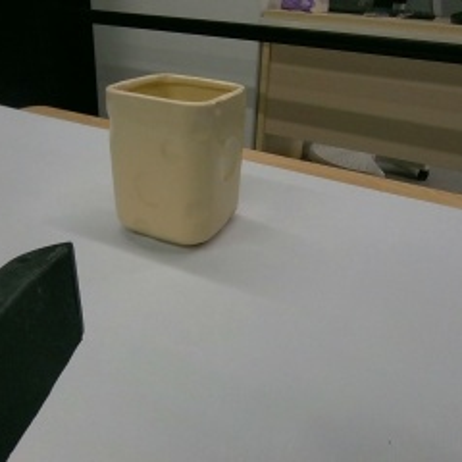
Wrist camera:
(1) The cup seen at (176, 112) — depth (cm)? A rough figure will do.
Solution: Roughly 26 centimeters from the viewpoint.
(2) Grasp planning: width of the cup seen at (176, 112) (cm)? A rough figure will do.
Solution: My estimate is 9 centimeters.
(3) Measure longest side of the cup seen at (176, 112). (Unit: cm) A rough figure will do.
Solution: Probably 13 centimeters.
